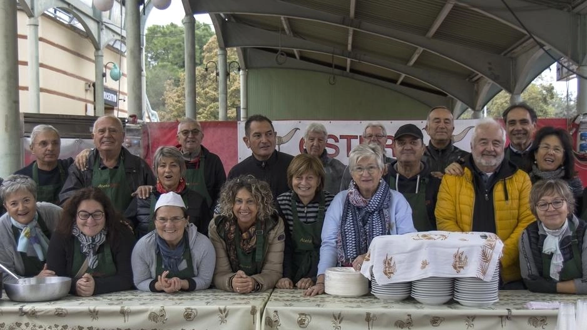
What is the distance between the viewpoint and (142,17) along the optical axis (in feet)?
36.0

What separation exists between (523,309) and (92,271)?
2.33 m

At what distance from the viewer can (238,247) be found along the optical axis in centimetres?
311

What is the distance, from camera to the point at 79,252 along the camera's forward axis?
3.05 metres

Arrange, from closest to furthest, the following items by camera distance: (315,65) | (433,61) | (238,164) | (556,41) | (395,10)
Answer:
(238,164)
(556,41)
(395,10)
(433,61)
(315,65)

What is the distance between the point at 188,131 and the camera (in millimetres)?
4520

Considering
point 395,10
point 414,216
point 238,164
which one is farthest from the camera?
point 395,10

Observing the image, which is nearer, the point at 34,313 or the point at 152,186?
the point at 34,313

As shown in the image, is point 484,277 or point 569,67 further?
point 569,67

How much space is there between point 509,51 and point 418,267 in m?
9.91

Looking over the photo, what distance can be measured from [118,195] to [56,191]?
0.60 meters

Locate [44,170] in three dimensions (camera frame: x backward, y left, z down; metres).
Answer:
(-4.20, 1.99, 0.05)

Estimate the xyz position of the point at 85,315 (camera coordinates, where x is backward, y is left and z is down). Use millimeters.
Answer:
(-2629, 1044, 753)

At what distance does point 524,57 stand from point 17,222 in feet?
33.1

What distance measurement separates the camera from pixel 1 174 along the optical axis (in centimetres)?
497

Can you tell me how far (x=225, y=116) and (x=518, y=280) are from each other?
1286cm

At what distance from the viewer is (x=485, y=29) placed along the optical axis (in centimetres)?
1027

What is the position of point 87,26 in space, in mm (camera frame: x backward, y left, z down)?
(-15344, 6036, -4048)

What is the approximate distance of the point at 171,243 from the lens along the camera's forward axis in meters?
3.02

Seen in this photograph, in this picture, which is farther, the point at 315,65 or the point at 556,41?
the point at 315,65

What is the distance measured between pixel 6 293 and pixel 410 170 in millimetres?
2521

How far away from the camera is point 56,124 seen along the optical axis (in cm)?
582

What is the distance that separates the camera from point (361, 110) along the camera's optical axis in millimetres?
18828
